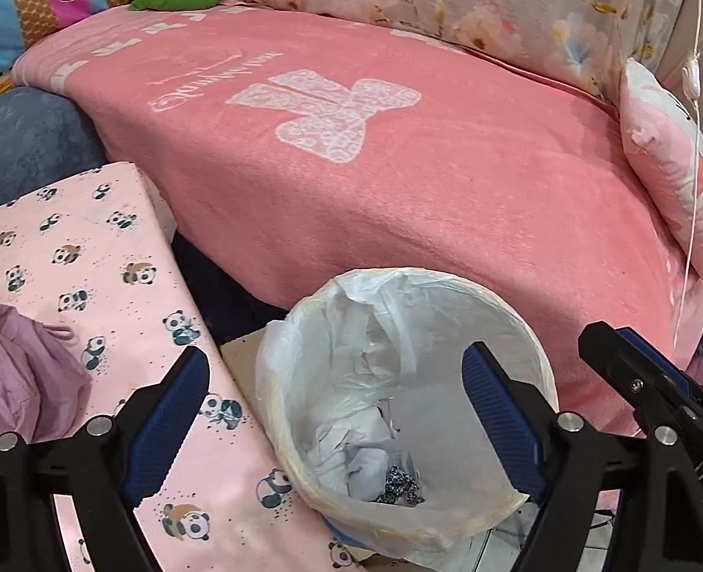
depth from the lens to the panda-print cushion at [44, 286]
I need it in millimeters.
276 millimeters

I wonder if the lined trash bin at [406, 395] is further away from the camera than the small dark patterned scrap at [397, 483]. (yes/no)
Yes

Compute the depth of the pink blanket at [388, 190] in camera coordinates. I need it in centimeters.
37.4 centimeters

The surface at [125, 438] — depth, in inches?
2.8 inches

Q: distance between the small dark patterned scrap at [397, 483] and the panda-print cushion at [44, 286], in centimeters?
44.9 centimeters

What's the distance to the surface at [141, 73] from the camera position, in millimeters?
484 millimeters

